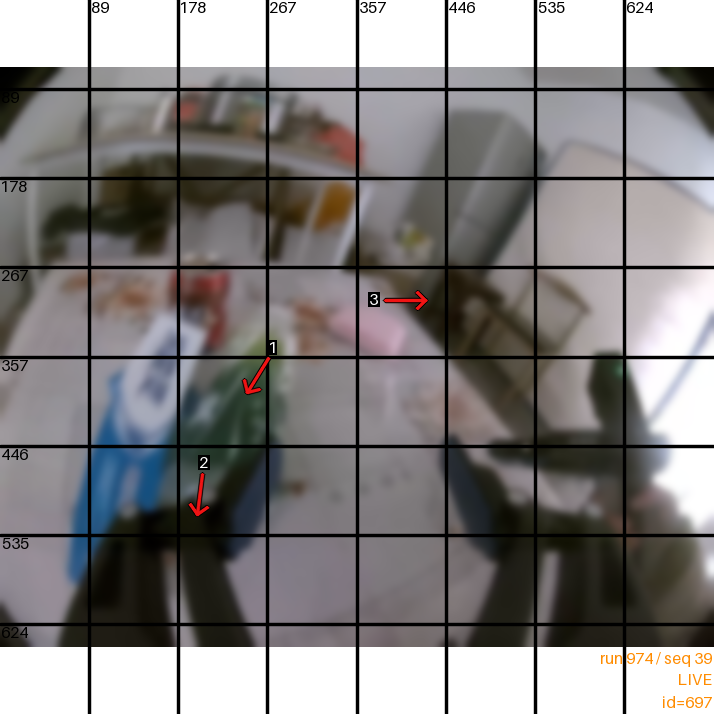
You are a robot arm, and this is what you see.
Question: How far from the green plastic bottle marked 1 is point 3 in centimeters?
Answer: It comes to 184.8 centimeters.

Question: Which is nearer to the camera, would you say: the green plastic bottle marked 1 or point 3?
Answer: the green plastic bottle marked 1

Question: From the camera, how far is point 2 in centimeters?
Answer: Estimated at 6.1 centimeters.

